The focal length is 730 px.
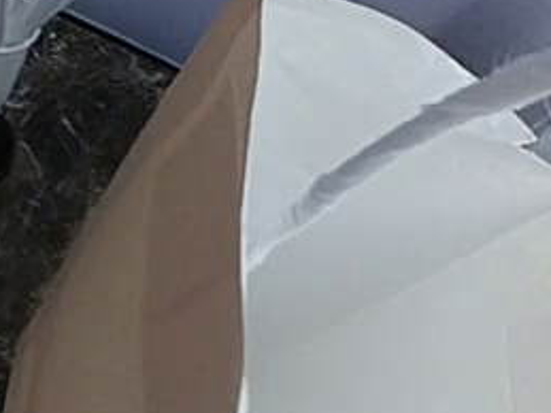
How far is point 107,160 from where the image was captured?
2.107 feet

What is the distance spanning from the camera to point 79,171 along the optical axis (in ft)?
2.038

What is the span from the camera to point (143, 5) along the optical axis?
80.1 centimetres

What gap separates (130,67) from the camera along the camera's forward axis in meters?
0.738

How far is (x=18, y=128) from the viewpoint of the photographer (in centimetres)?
61.9

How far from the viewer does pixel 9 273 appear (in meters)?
0.527

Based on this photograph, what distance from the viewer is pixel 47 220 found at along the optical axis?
574 millimetres

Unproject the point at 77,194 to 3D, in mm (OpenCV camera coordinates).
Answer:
(-167, -11, 604)

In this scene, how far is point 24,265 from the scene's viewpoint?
53.8 cm

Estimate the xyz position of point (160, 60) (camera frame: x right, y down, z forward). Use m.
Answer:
(-0.123, -0.160, 0.782)

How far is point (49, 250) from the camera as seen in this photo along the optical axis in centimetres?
55.8
